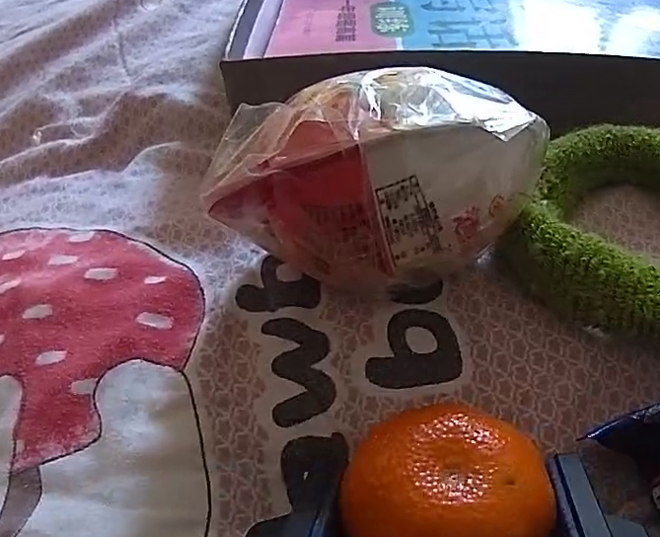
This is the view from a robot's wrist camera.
Pixel 613,445 — depth? Measure in millimetres. A rough figure will do.
Answer: 112 millimeters.
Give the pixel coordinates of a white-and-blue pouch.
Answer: Can't see any white-and-blue pouch.
Point to a shallow dark box, then give the depth in millimetres.
Answer: 533,76, 180 millimeters
closer to camera: pixel 475,10 or pixel 641,69?
Answer: Pixel 641,69.
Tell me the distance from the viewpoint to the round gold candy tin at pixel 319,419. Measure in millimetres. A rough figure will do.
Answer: Not visible.
